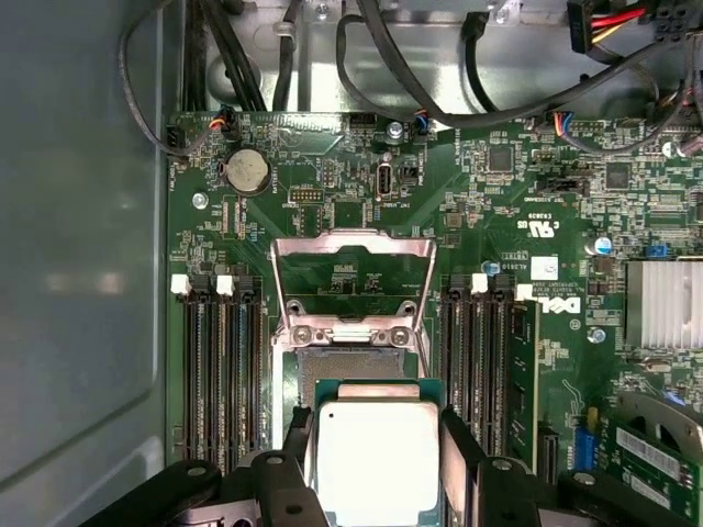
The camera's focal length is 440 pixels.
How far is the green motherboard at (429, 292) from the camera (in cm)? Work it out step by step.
Real size ≈ 21.7 cm
Endpoints: (174, 292), (626, 292)
Size in pixels = 626 − 174 = 452 px
Depth = focal length × real size ÷ size in pixels = 440 × 21.7 ÷ 452 = 21.1 cm
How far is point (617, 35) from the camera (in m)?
0.203
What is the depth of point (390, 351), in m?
0.208
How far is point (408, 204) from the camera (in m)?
0.212
